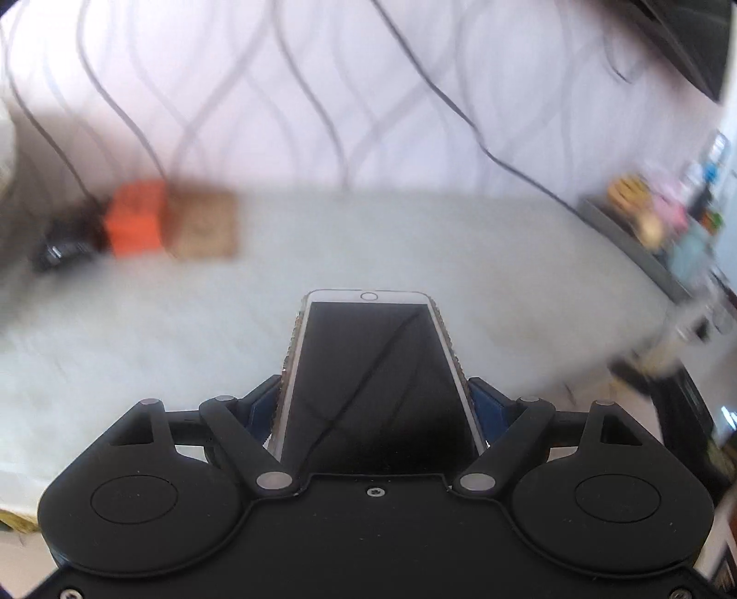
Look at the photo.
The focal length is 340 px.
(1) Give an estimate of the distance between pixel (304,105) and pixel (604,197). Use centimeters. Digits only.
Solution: 73.1
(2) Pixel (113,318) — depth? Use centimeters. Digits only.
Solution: 24.3
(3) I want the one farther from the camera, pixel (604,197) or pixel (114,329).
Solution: pixel (604,197)
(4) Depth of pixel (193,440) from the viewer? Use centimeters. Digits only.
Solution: 8.2
